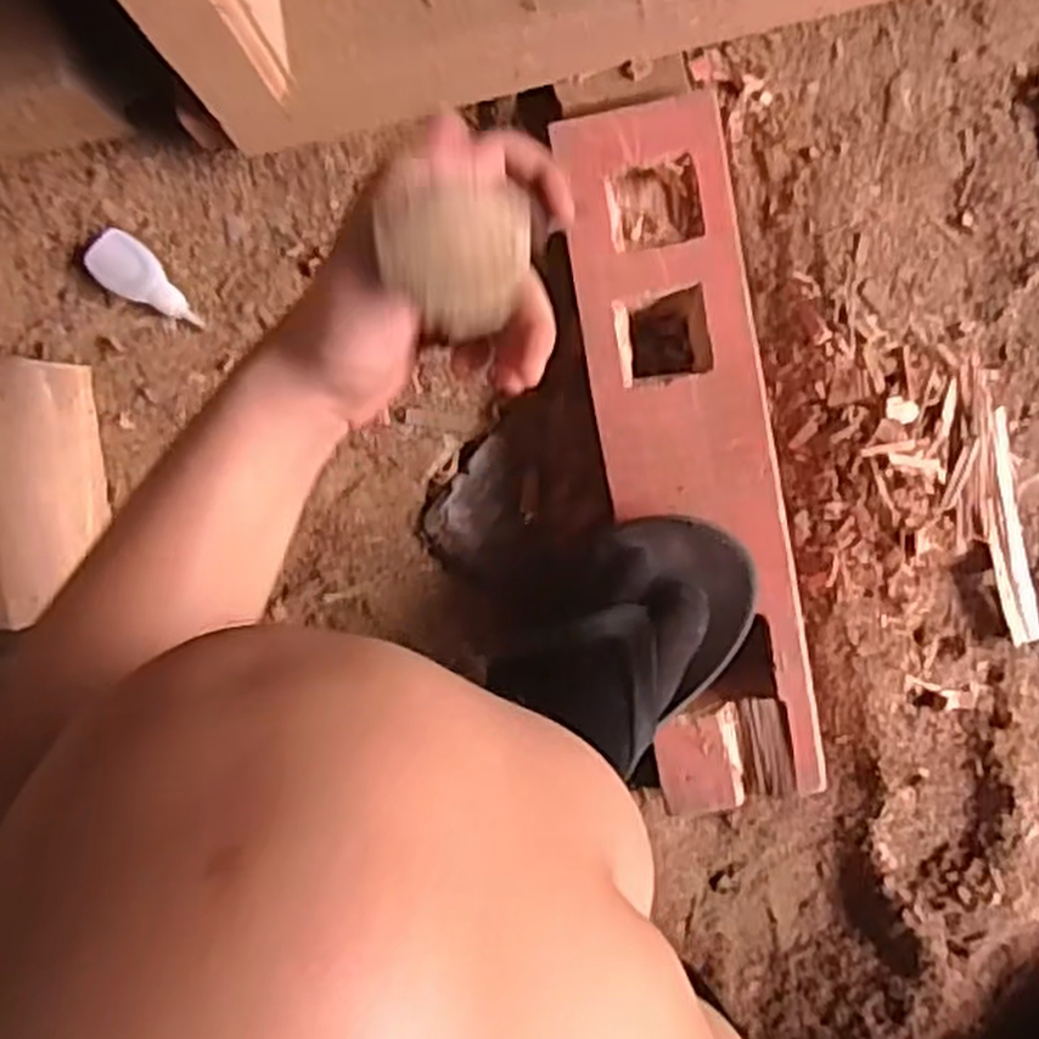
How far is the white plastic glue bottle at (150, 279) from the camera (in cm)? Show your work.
Opposite edges: (94, 239), (205, 328)
Actual size ≈ 9.2 cm
Size in pixels = √((205 - 94)² + (328 - 239)²) = 142 px
Focal length ≈ 950 px
Depth = focal length × actual size / size in pixels = 950 × 9.2 / 142 = 61.5 cm
